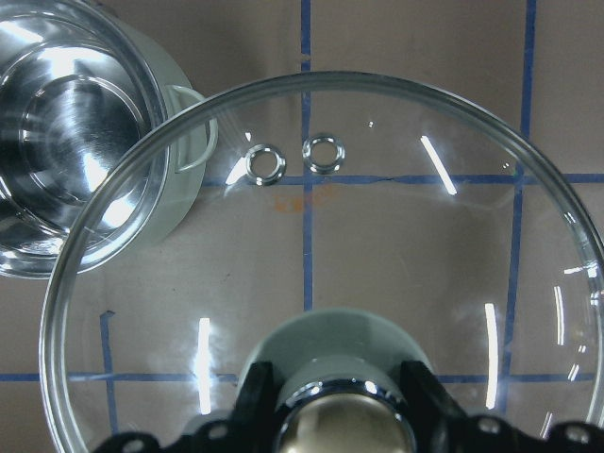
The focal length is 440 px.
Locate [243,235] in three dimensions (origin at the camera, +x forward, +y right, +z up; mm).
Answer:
(499, -69, -10)

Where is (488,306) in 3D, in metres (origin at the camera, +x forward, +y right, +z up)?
(0.496, 0.208, -0.090)

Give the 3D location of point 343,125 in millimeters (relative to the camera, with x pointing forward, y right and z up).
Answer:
(426, 39, 99)

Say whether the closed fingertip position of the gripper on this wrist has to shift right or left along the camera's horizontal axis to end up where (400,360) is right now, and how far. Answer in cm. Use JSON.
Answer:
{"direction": "right", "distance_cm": 2.1}

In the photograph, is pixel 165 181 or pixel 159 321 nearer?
pixel 165 181

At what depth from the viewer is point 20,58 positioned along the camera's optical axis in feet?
1.363

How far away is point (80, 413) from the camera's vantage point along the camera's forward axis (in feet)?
0.626

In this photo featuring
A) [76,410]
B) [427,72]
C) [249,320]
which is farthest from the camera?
[249,320]

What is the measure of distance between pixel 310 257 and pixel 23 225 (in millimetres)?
295

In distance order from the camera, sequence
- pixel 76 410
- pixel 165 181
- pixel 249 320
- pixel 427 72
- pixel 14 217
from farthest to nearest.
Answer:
1. pixel 249 320
2. pixel 427 72
3. pixel 14 217
4. pixel 165 181
5. pixel 76 410

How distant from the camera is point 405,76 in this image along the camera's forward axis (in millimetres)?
471

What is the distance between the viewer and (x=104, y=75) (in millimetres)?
433

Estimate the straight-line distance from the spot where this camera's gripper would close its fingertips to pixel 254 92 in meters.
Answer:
0.122

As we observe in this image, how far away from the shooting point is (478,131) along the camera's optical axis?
0.614 feet

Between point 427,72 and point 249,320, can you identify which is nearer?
point 427,72

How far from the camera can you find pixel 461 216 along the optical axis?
0.484m

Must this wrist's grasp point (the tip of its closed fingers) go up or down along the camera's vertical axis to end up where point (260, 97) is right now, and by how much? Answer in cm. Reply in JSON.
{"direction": "up", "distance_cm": 11.3}

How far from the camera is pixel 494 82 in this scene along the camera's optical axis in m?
0.468

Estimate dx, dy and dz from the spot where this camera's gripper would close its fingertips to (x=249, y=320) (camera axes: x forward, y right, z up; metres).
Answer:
(0.352, -0.075, -0.052)

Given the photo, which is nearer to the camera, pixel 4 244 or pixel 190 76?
pixel 4 244

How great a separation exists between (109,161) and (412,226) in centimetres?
33.1

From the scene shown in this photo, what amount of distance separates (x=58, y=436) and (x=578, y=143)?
1.727ft

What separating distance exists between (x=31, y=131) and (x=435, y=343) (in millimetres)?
492

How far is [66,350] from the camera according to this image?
188mm

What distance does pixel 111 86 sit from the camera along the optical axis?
0.438m

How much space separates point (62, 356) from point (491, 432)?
168mm

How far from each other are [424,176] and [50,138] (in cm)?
38.9
